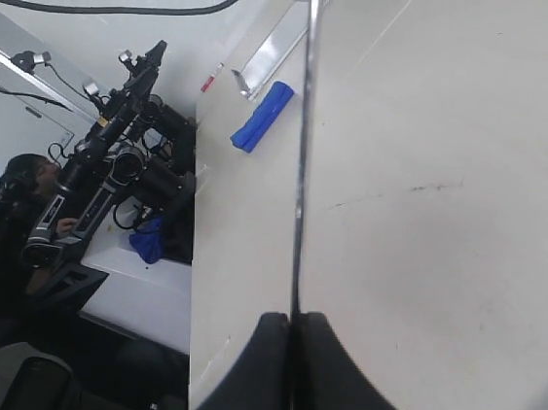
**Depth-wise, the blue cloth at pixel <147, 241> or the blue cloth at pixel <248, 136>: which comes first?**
the blue cloth at pixel <248, 136>

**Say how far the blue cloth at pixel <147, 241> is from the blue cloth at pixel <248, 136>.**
47.1 centimetres

